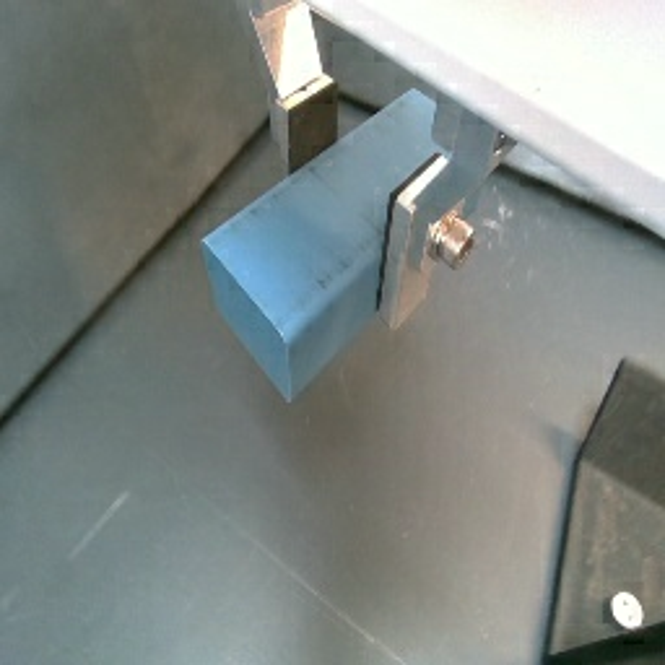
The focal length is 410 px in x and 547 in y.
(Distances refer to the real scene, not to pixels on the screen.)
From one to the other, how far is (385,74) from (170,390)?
0.786 feet

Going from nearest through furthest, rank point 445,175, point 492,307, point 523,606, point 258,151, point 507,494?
point 445,175 < point 523,606 < point 507,494 < point 492,307 < point 258,151

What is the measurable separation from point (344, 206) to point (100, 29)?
0.619ft

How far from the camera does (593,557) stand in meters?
0.172

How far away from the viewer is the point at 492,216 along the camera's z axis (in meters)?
0.277

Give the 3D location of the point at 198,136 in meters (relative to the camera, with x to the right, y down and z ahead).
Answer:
(-0.084, -0.099, 0.269)

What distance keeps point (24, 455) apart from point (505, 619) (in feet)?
0.741

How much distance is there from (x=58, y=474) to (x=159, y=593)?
0.225 ft

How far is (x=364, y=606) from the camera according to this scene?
0.553 ft

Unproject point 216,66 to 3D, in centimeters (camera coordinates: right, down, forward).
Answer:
(-7.4, -14.0, 28.0)

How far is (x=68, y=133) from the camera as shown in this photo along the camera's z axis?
0.715 ft

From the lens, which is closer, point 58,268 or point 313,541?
point 313,541

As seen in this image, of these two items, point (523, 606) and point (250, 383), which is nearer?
point (523, 606)

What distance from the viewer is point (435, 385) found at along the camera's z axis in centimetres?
21.7

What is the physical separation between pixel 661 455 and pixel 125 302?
27.8 centimetres

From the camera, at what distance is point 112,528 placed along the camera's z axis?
0.180m

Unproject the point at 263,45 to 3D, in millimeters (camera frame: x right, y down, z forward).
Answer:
(-19, -69, 129)

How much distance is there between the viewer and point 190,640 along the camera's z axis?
16.2 cm

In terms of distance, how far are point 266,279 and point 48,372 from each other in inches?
6.30

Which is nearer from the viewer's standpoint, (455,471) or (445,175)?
(445,175)

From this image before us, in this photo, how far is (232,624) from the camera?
164 millimetres

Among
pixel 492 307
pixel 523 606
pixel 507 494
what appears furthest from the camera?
pixel 492 307

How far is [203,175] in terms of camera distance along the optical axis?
10.70 inches
